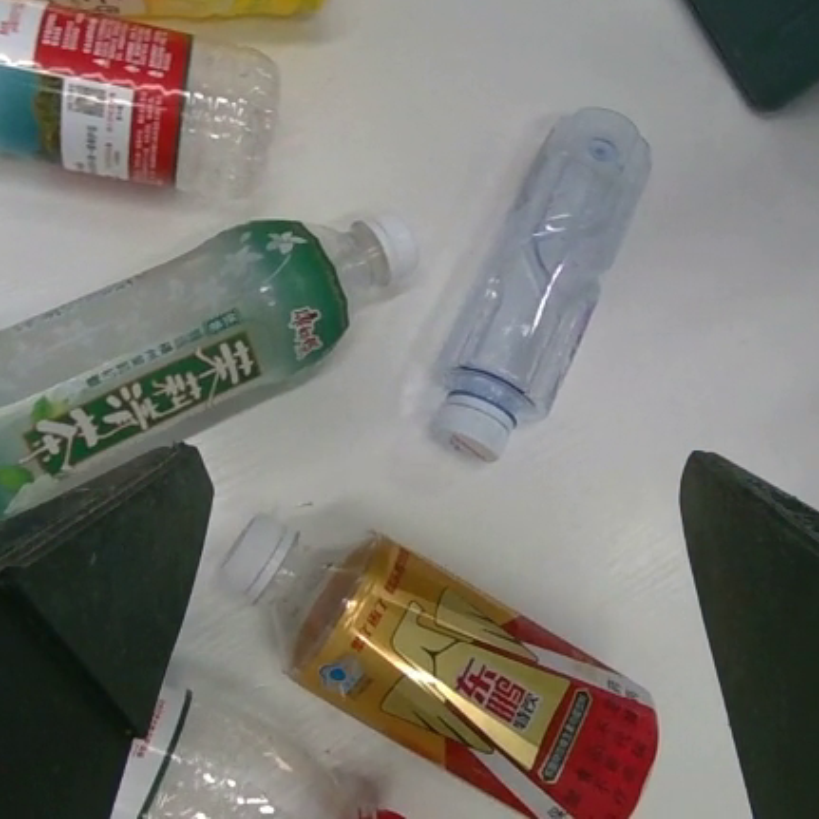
Q: If this photo were rotated 90 degrees counterclockwise, would the green tea bottle at (86, 394) end up nearer the top or bottom?
1) top 2) bottom
A: 2
Q: Scanning sideways across the image, starting from which edge, left or right, would the green tea bottle at (86, 394) turn up later?
1) left 2) right
A: 2
